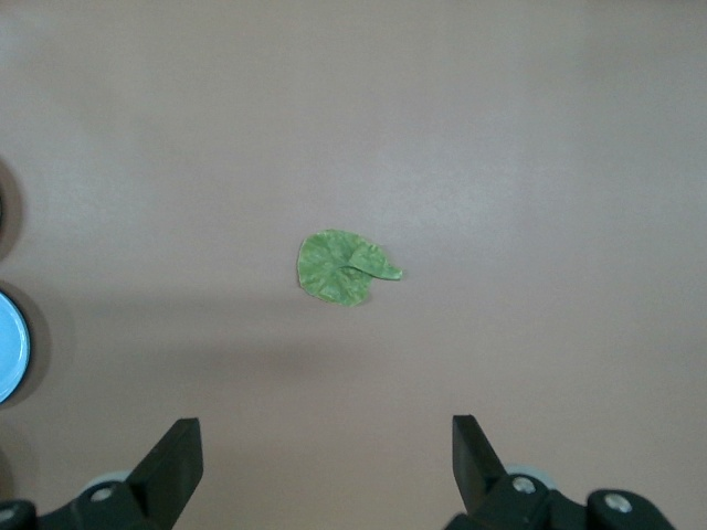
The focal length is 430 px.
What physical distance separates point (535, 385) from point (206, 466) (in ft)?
1.655

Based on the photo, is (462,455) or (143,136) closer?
(462,455)

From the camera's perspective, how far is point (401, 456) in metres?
0.634

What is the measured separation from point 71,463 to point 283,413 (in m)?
0.335

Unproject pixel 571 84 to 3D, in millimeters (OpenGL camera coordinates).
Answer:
(299, 254, -589)

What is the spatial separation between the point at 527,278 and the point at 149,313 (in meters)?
0.550

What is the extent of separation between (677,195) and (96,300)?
0.849 meters

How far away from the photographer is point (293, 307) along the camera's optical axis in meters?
0.619

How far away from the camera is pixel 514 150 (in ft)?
1.959

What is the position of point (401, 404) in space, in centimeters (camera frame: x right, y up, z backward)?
(6.7, -20.3, -62.8)

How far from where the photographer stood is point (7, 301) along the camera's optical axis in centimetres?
60.2

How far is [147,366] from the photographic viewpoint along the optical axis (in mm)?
629

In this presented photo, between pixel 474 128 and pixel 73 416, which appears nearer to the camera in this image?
pixel 474 128

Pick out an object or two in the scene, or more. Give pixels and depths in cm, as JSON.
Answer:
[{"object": "lettuce", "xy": [340, 266], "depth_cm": 61.0}]

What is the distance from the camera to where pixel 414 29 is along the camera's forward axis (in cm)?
58.7

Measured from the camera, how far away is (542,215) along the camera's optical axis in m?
0.604

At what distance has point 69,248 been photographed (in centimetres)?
61.7
